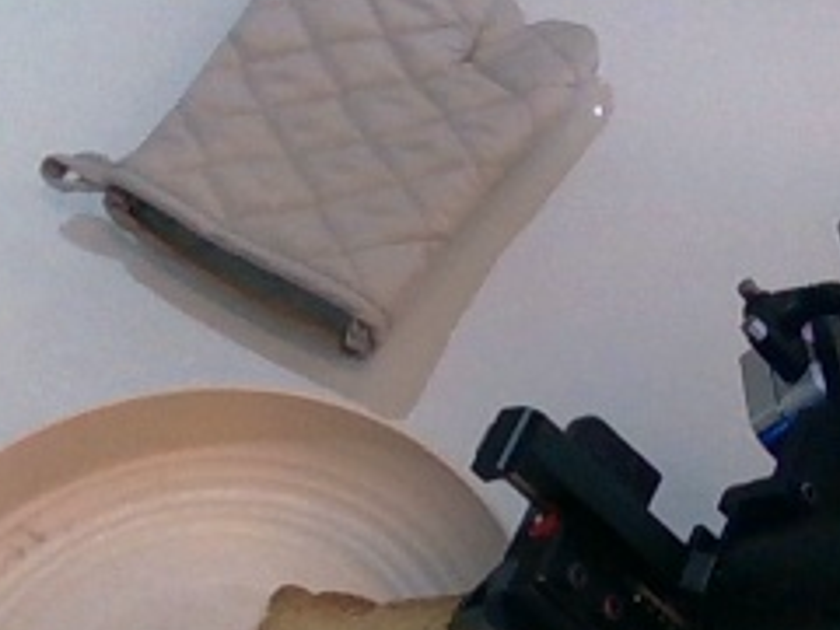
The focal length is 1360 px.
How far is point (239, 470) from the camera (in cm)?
51.3
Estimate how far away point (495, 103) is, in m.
0.616
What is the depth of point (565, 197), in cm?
61.8
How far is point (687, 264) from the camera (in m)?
0.670
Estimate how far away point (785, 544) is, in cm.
29.8
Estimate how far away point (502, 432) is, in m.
0.293
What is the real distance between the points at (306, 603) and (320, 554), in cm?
4.3
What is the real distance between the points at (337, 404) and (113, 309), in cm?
11.1
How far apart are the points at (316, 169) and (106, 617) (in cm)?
21.0
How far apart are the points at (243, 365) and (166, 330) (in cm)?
3.5
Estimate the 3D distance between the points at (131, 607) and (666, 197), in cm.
32.6
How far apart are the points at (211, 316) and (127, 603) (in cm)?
14.4
